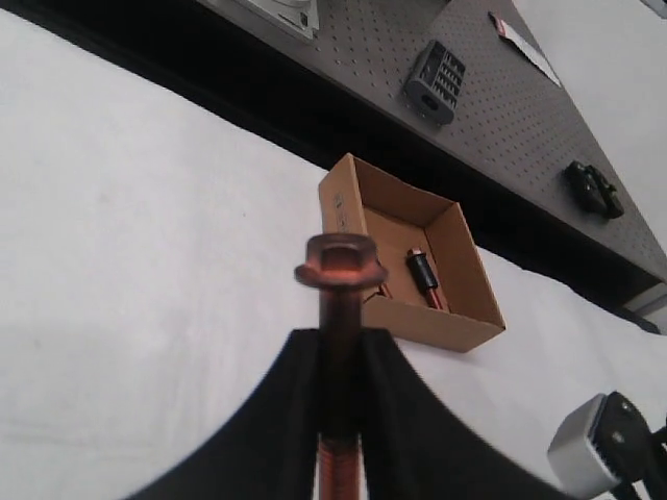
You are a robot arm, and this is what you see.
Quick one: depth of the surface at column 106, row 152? Approx. 363 mm.
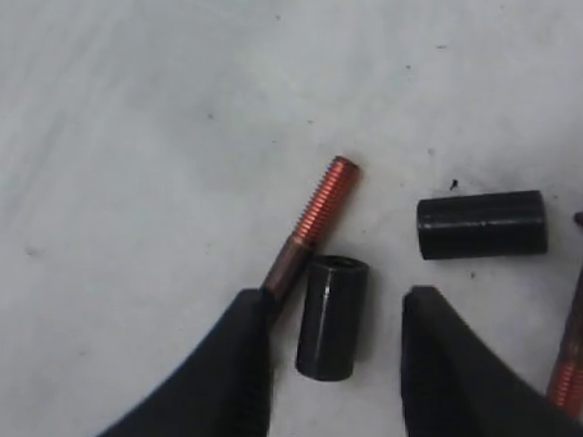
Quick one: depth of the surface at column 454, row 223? Approx. 170 mm.
